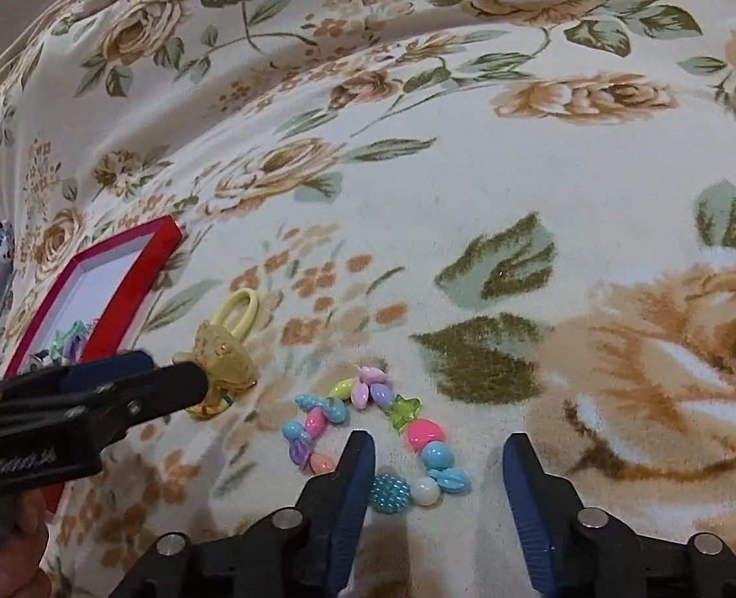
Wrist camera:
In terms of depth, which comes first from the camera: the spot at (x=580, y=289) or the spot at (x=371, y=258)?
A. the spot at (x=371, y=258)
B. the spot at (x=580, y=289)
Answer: B. the spot at (x=580, y=289)
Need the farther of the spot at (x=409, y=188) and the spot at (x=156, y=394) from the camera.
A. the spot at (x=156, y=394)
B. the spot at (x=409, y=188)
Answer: B. the spot at (x=409, y=188)
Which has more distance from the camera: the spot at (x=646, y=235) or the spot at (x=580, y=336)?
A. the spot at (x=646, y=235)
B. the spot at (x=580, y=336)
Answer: A. the spot at (x=646, y=235)
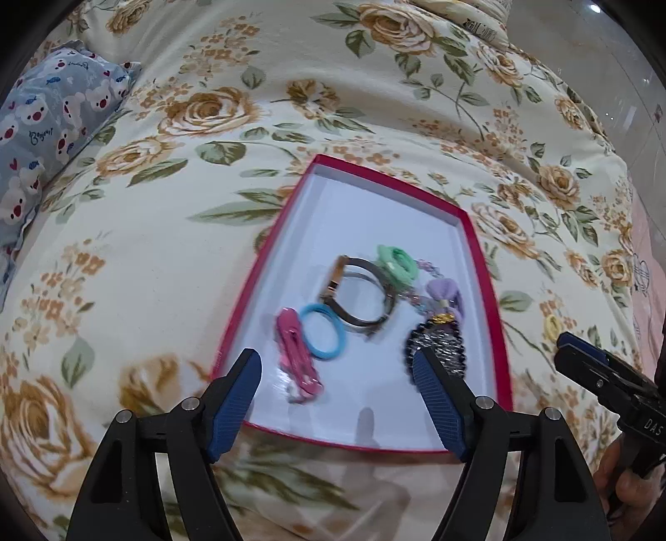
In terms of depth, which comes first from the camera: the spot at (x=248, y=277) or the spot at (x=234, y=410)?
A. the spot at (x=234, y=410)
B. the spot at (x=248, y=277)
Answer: A. the spot at (x=234, y=410)
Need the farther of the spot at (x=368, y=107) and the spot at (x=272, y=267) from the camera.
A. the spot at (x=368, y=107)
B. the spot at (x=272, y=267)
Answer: A. the spot at (x=368, y=107)
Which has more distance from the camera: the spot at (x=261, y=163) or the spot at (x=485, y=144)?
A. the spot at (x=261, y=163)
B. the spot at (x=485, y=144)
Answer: B. the spot at (x=485, y=144)
